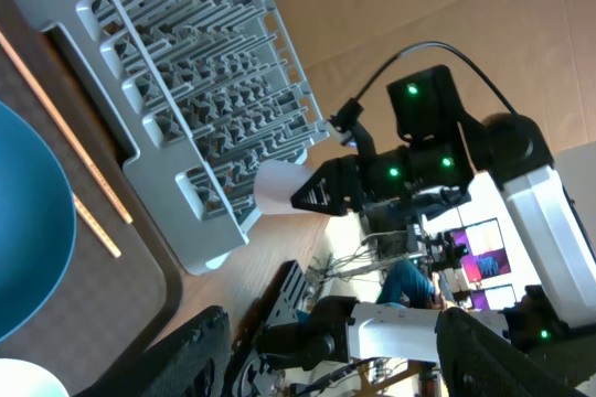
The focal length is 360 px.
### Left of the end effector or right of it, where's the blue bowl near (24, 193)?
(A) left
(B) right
A

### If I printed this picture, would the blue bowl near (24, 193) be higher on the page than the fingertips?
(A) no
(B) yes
B

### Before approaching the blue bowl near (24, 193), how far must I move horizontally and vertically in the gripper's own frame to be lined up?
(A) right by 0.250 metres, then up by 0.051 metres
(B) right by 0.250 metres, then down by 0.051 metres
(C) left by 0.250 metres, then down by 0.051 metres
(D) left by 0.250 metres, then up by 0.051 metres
C

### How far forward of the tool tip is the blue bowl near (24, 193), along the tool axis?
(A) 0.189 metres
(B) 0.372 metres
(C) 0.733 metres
A

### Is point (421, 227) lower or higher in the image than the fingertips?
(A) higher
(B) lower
A

